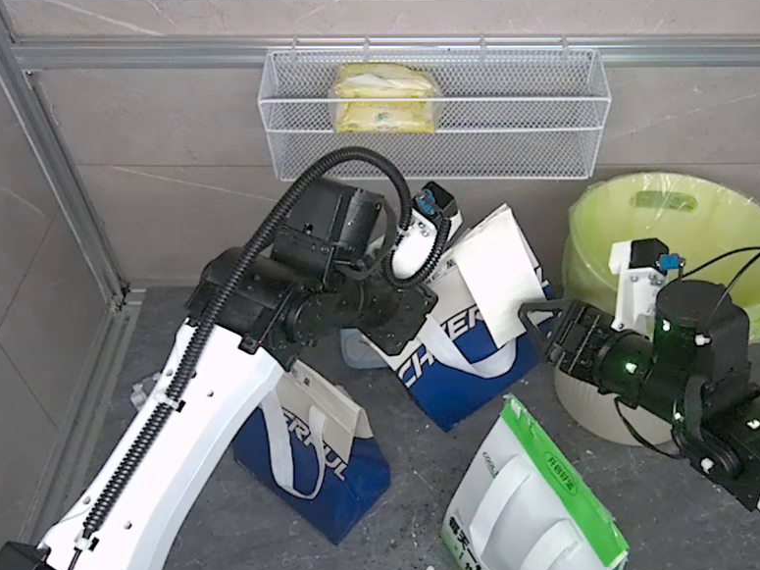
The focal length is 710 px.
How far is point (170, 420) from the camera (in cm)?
45.6
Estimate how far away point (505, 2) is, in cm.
90.1
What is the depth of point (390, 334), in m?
0.643
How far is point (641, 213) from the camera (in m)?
0.972
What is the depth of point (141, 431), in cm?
44.6
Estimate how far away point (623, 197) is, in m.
0.958
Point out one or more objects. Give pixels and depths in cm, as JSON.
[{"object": "yellow wet wipes pack", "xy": [370, 98], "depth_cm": 88.8}]
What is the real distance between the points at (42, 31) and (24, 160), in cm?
18.5
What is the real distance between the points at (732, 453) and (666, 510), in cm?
45.8
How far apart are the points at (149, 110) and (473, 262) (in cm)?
58.8
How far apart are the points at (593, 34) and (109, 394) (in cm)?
86.7
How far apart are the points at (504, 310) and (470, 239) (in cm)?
9.0
